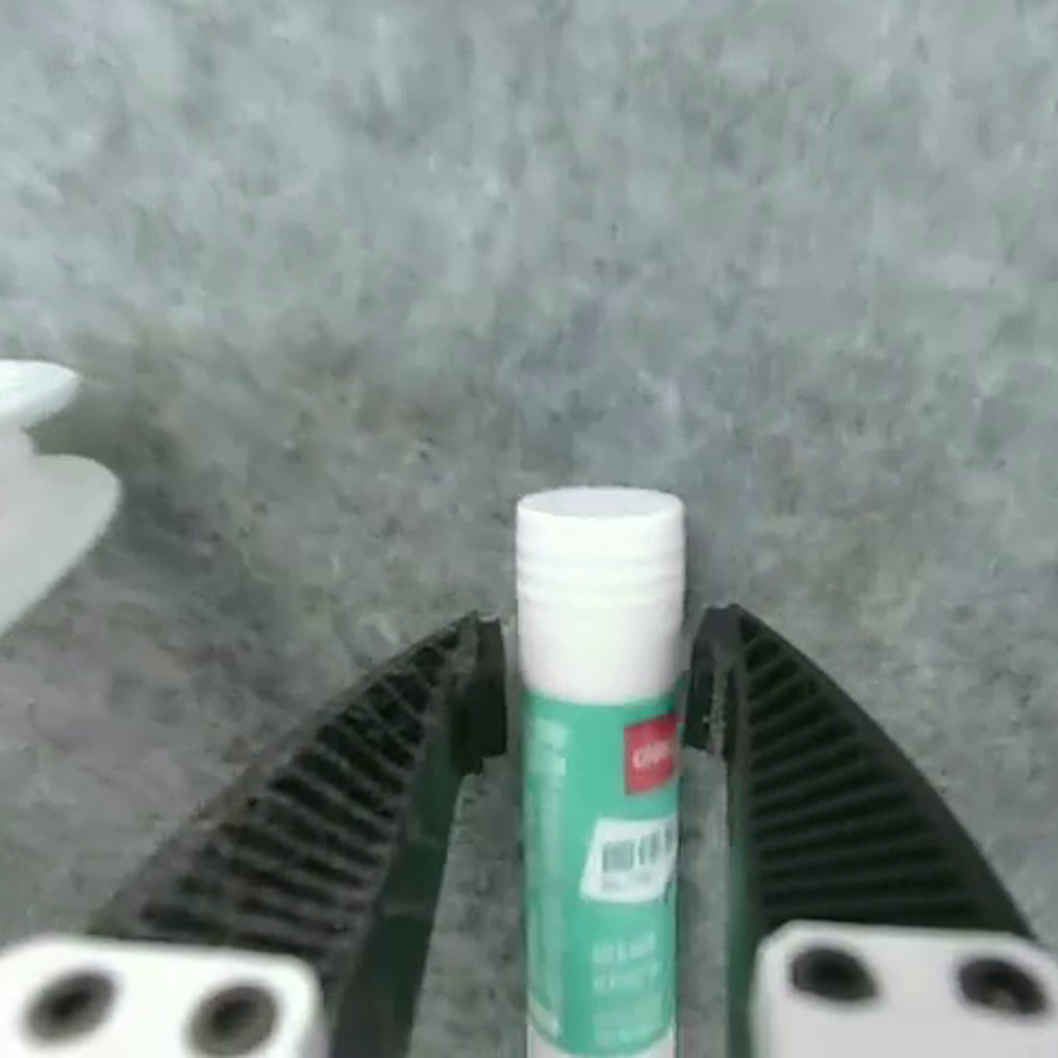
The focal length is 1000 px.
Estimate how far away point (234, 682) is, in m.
0.135
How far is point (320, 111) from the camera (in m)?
0.120
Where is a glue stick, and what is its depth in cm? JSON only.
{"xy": [600, 748], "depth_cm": 11.8}
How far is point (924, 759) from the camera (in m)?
0.131
